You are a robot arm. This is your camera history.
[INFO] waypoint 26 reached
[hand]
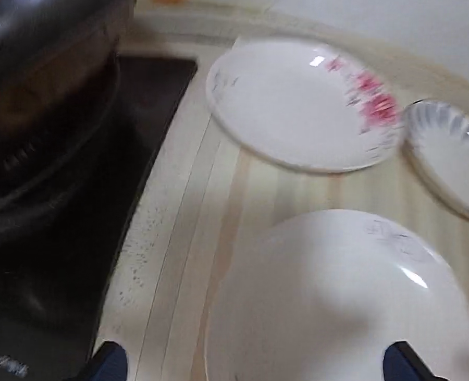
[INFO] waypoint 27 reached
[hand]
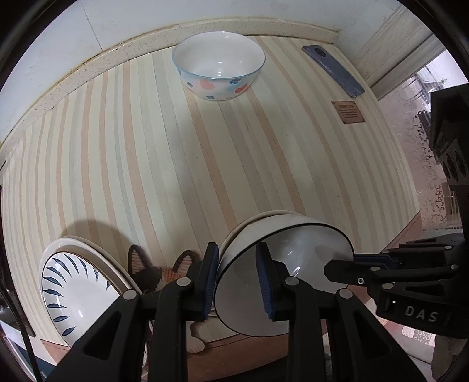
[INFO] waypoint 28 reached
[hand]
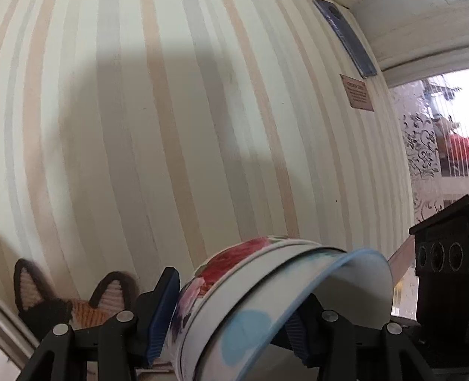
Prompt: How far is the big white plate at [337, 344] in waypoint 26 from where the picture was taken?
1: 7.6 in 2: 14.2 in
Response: 1

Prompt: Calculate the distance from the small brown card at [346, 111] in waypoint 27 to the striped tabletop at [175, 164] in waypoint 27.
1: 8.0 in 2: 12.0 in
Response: 2

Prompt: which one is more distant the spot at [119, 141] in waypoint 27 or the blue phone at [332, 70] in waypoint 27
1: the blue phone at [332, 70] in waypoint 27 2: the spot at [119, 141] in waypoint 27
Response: 1

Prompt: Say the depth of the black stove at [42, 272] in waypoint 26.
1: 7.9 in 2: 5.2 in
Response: 1

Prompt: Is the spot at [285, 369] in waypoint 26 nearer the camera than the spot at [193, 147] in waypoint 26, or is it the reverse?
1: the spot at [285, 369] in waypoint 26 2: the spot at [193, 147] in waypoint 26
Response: 1

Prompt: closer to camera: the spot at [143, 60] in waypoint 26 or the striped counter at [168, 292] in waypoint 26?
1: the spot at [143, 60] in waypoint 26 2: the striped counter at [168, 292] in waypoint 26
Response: 2

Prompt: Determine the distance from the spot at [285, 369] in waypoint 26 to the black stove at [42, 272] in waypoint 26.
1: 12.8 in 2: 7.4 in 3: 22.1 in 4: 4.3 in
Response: 2

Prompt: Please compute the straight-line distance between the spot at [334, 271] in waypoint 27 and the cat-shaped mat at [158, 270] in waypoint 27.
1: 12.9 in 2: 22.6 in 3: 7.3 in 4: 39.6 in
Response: 3

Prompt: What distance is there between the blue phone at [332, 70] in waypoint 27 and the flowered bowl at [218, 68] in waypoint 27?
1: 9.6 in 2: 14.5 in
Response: 1

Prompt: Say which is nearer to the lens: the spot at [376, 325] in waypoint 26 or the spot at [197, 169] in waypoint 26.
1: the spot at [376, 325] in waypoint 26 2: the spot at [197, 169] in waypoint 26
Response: 1

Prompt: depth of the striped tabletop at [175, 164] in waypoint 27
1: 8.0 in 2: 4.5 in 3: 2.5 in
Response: 1

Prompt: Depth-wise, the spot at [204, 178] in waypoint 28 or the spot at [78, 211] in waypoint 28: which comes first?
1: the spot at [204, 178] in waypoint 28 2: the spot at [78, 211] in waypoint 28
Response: 2

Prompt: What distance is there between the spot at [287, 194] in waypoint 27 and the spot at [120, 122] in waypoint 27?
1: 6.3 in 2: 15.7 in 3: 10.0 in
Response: 3

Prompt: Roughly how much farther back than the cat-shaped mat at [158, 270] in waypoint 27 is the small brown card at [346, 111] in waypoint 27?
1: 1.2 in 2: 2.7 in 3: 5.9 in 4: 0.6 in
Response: 2

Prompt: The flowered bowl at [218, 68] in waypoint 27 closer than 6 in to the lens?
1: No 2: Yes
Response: 1

